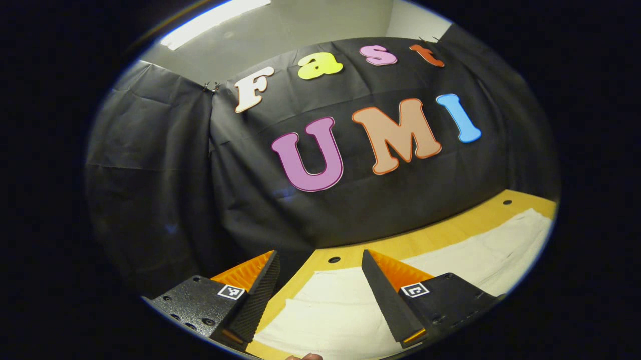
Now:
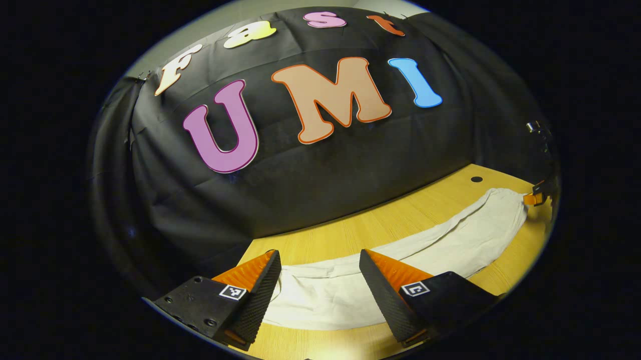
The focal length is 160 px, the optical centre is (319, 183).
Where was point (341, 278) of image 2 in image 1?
hidden
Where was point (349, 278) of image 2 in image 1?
hidden
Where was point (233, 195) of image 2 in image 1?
[312, 214]
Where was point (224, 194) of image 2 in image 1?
[304, 213]
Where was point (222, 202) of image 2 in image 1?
[301, 218]
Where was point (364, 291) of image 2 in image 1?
hidden
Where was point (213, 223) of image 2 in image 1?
[289, 233]
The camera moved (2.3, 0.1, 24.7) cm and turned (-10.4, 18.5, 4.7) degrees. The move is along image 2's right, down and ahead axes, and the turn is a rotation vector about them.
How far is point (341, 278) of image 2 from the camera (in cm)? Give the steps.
In image 1: hidden, so can't triangulate
Depth by eye ≈ 28.1 cm
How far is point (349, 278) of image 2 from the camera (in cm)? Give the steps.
In image 1: hidden, so can't triangulate
Depth by eye ≈ 27.5 cm
